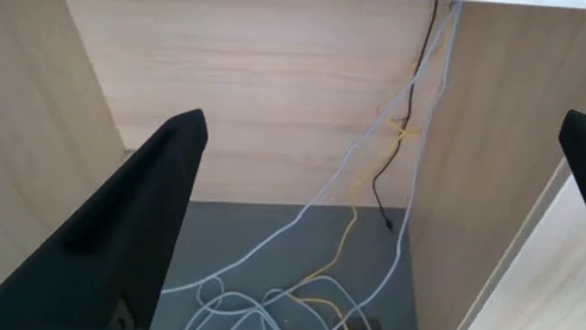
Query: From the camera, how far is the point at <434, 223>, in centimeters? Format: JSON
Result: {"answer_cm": 101.3}
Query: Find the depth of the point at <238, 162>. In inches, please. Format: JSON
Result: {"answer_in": 49.7}
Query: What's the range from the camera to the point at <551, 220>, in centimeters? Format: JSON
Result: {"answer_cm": 52.9}
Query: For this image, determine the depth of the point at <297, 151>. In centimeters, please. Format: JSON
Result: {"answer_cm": 120.8}
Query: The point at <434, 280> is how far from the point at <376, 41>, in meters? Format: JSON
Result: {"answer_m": 0.532}
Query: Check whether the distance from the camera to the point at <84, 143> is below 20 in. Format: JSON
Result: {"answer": false}
